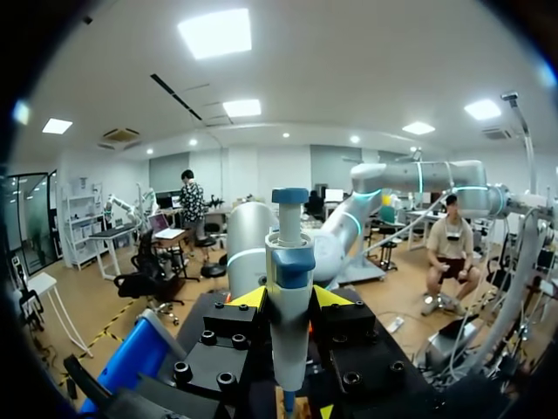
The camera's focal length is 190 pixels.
Query: hey which is further back, the point at x=221, y=298 or the point at x=299, y=160
Format: JSON
Result: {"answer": "point at x=299, y=160"}
Query: hey which is further back, the point at x=398, y=260 or the point at x=402, y=139
Format: JSON
Result: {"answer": "point at x=402, y=139"}
Query: hey which is further back, the point at x=396, y=125 or the point at x=238, y=231
Format: JSON
Result: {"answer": "point at x=396, y=125"}
Query: From the camera's point of view, is the point at x=316, y=125 more than 700 cm away? Format: JSON
Result: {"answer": false}
Query: what's the real distance the point at x=398, y=260 to the point at x=316, y=125
(in cm) Roughly is fine. Format: JSON
Result: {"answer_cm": 316}
